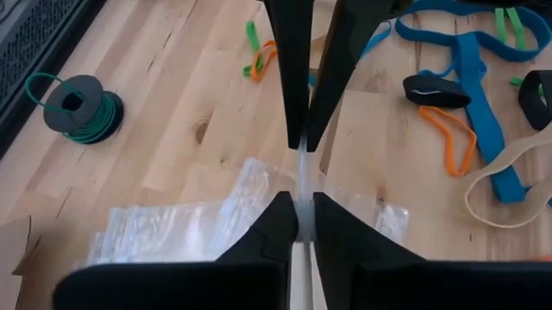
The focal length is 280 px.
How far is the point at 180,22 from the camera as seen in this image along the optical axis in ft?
1.19

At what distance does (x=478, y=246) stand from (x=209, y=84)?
29.8 cm

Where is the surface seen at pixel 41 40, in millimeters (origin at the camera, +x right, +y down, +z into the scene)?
(-312, -155, 365)

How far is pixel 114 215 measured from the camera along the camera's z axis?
0.27 m

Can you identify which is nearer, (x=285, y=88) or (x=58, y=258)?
(x=285, y=88)

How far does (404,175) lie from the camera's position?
0.25 metres

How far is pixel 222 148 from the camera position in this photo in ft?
0.93

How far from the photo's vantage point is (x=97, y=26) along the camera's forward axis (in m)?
0.38

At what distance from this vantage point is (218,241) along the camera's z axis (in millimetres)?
244

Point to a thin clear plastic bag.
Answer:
[216,219]

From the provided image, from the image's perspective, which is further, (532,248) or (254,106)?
(254,106)

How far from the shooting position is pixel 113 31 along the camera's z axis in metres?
0.37

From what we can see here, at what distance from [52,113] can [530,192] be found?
44.6cm

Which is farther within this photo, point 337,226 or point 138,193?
point 138,193

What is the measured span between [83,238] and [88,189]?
50 mm

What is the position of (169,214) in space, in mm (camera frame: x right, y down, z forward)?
(-102, 54, 260)

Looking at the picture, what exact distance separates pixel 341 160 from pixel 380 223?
65 mm

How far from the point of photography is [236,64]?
322 mm
